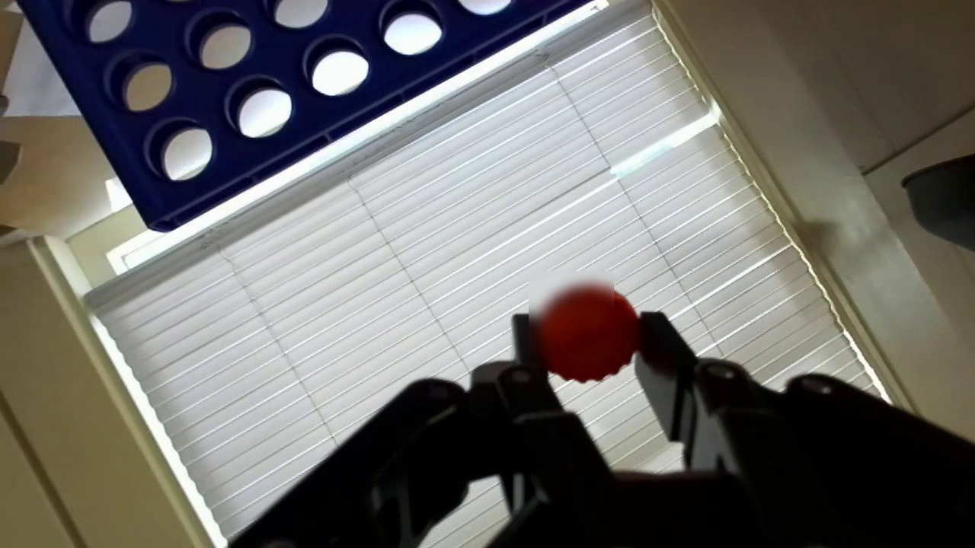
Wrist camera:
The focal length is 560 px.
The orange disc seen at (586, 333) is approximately 2.8cm in width.
